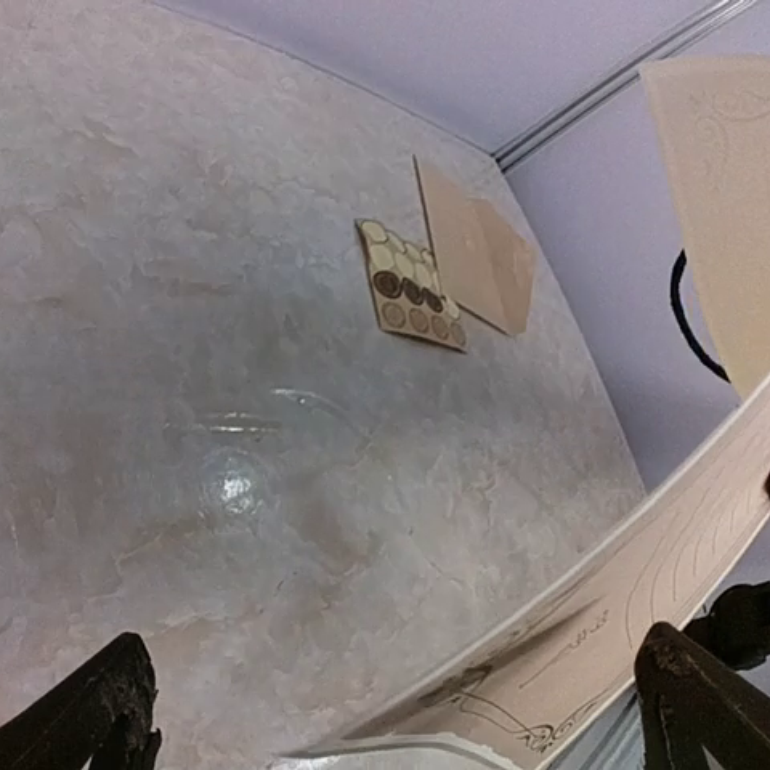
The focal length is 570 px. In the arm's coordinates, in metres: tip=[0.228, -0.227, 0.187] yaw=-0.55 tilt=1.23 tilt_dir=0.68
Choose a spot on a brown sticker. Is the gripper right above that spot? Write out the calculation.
Brown sticker: at (419, 320)
Where the gripper would land: (105, 689)
Error right in the image ≈ 0.189 m
Error up in the image ≈ 0.313 m
Image right, in the arm's axes = (cos(yaw), sin(yaw)) = (cos(-0.55), sin(-0.55)) = (0.853, -0.523)
Image up, in the arm's axes = (-sin(yaw), cos(yaw)) = (0.523, 0.853)
Move = error right × image right + error up × image up = 0.189 × (0.853, -0.523) + 0.313 × (0.523, 0.853) = (0.325, 0.168) m
Goal = tip + move = (0.228, -0.227) + (0.325, 0.168) = (0.553, -0.059) m
Length of the move = √(0.325² + 0.168²) = 0.366 m
Lined up (within 0.02 m)? 0.366 ≥ 0.02, so no
